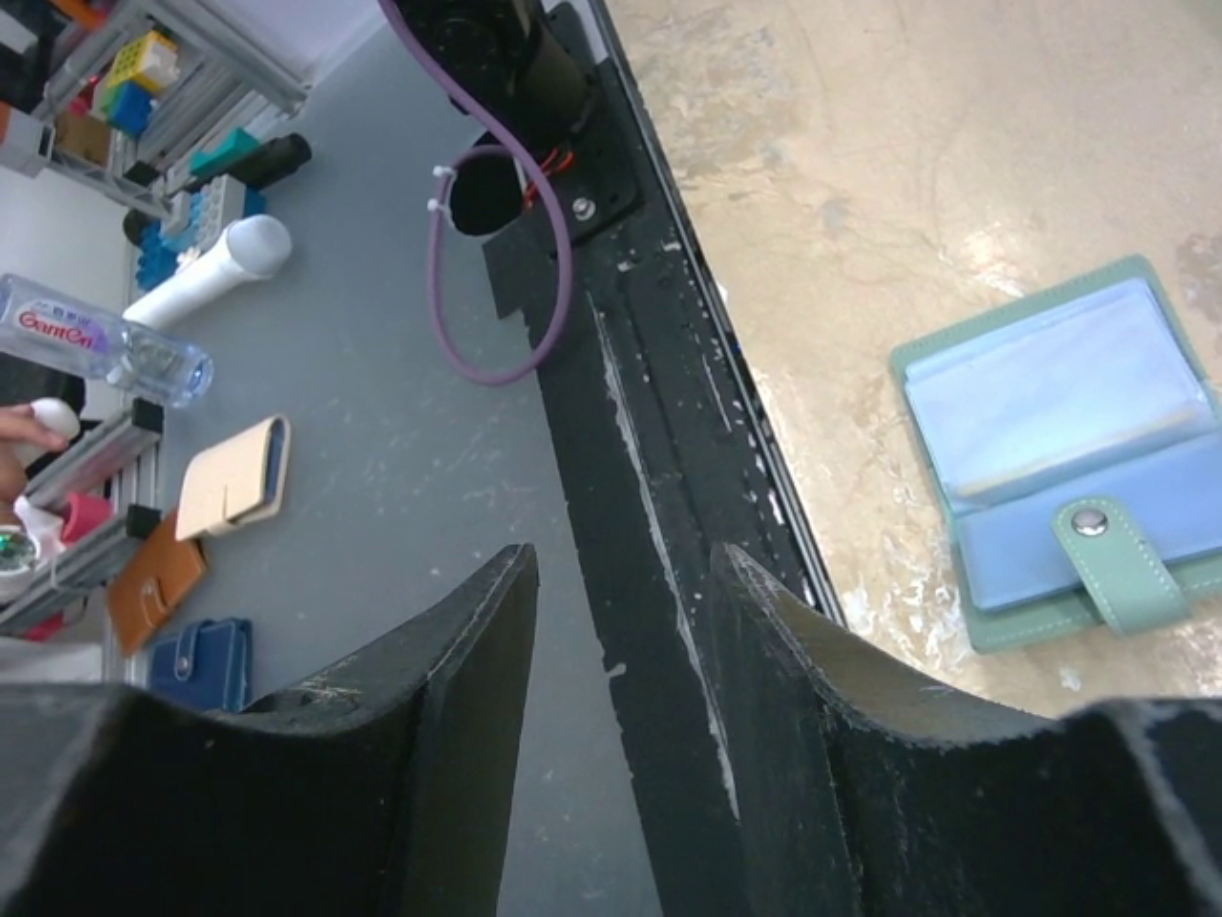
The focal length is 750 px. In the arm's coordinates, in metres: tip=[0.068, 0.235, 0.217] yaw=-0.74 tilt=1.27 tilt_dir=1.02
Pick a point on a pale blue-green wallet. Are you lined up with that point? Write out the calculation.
Pale blue-green wallet: at (1066, 415)
Going straight down, the gripper lands at: (877, 654)
Error right in the image ~ 0.085 m
Error up in the image ~ 0.084 m
Image right, in the arm's axes = (cos(yaw), sin(yaw)) = (cos(-0.74), sin(-0.74)) = (0.738, -0.674)
Image up, in the arm's axes = (-sin(yaw), cos(yaw)) = (0.674, 0.738)
Move = error right * image right + error up * image up = 0.085 * (0.738, -0.674) + 0.084 * (0.674, 0.738) = (0.119, 0.005) m
New position = tip + move = (0.068, 0.235) + (0.119, 0.005) = (0.187, 0.240) m
Distance to move = sqrt(0.119**2 + 0.005**2) = 0.119 m
Lined up (within 0.02 m)? 0.119 >= 0.02, so no
